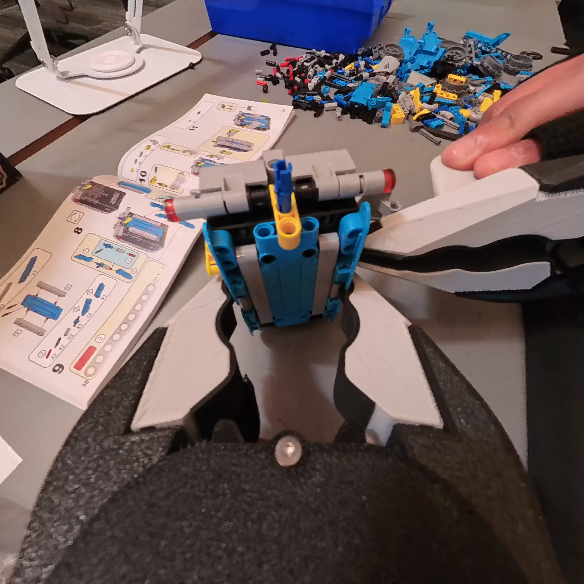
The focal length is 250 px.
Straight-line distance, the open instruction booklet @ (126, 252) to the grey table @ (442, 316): 25.1 cm.
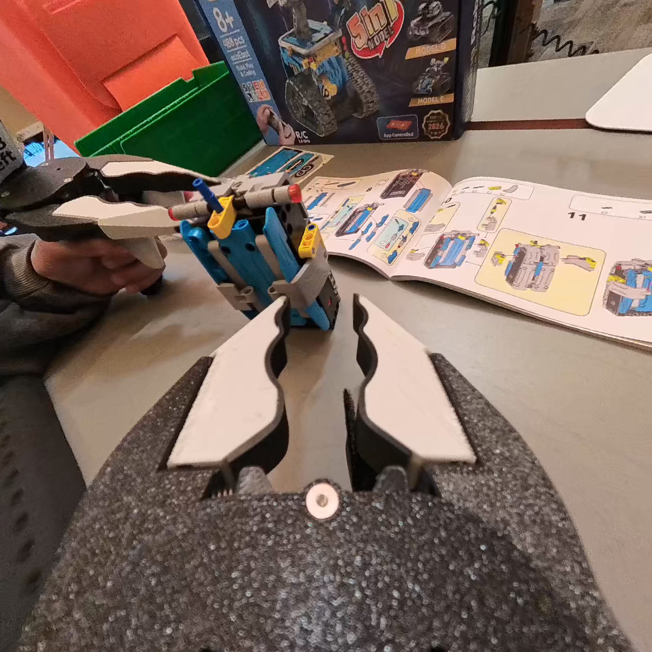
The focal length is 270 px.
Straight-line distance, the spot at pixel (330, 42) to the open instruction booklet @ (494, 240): 29.1 cm.
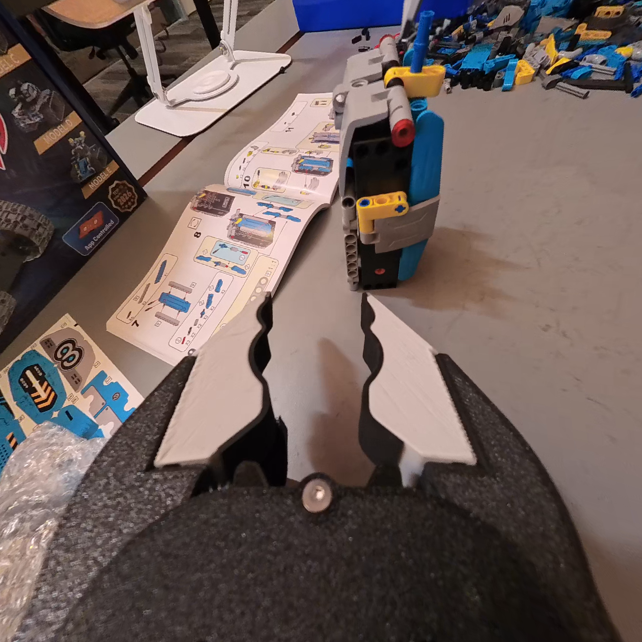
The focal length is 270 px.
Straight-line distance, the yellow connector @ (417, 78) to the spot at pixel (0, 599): 26.6 cm.
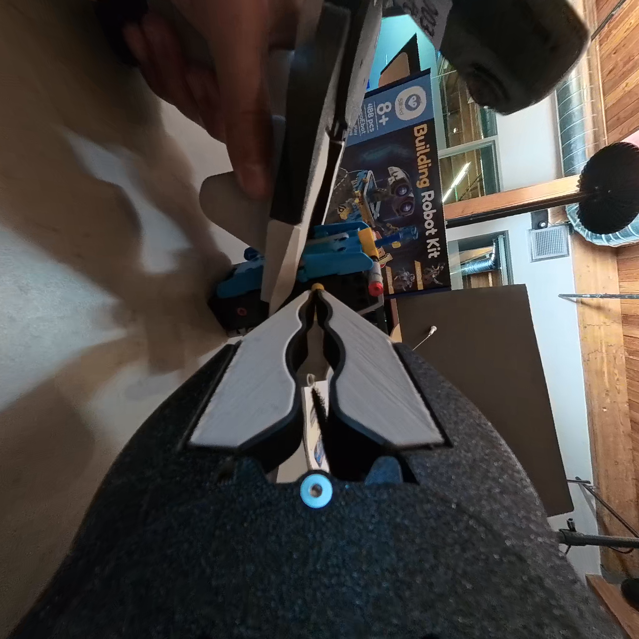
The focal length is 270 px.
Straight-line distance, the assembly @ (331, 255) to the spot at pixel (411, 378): 9.1 cm.
